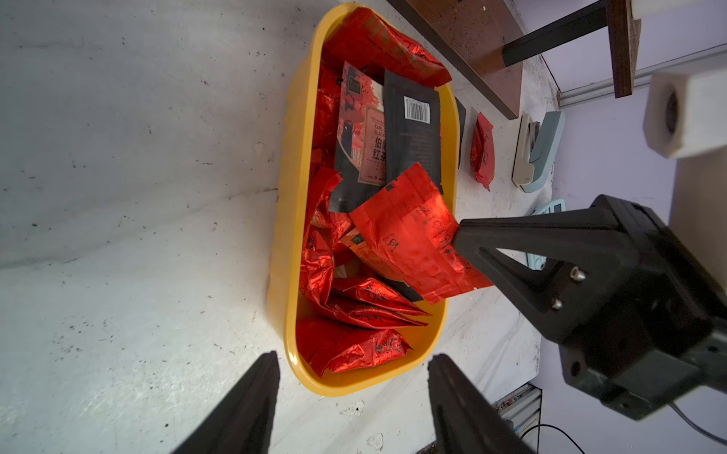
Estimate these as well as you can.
1. A sideways reach starts at the red foil sachet near 405,221 and ends at the stapler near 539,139. Which image direction is that, right or left?
Options: right | left
right
2. Which side edge of the image is the stapler not nearer to than the red foil sachet near 405,221, left or right?
Options: right | left
left
3. Suppose a radar at the camera lens pinged once. Would the echo off the stapler arrive after the echo off the red foil sachet near 405,221?
Options: no | yes
yes
